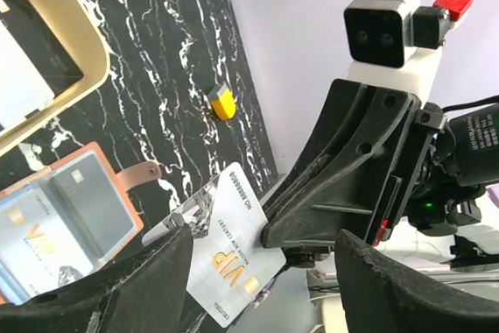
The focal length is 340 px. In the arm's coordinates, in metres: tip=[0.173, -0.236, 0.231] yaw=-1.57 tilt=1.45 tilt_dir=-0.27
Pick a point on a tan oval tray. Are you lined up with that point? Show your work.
Tan oval tray: pixel (96, 52)
Spot straight below the gripper: (204, 240)
Offset right in the image ≈ 0.024 m (measured parallel to the ground, though from here the point appears left of the landing spot)
Offset up in the image ≈ 0.200 m
Image right, in the arm's axes = (cos(yaw), sin(yaw)) = (cos(-1.57), sin(-1.57)) = (0.001, -1.000)
Image up, in the arm's axes = (-sin(yaw), cos(yaw)) = (1.000, 0.001)
Move = offset right × image right + offset up × image up = 0.024 × (0.001, -1.000) + 0.200 × (1.000, 0.001) = (0.200, -0.024) m
New position = tip + move = (0.173, -0.236) + (0.200, -0.024) = (0.373, -0.260) m
Length of the move = √(0.200² + (-0.024)²) = 0.201 m
Lined up (within 0.02 m)? 0.201 ≥ 0.02, so no
